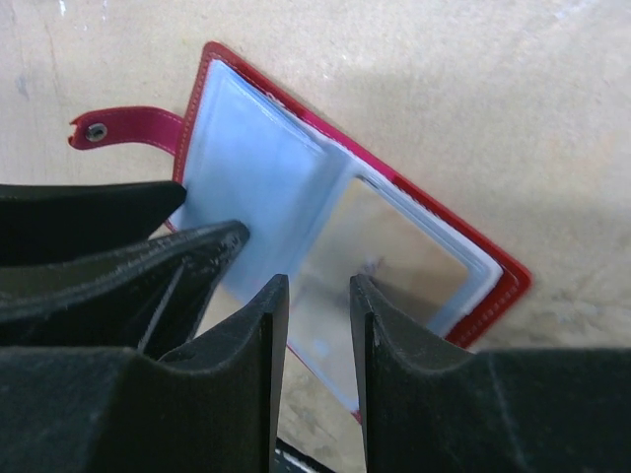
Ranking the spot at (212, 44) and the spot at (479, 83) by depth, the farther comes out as the spot at (212, 44).
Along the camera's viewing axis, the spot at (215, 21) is 6 inches out.
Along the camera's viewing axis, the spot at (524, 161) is 5 inches out.
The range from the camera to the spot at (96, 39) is 8 inches.
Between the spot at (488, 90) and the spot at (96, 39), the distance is 8 inches.
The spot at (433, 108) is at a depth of 5 inches.
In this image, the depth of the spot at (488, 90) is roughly 5 inches.
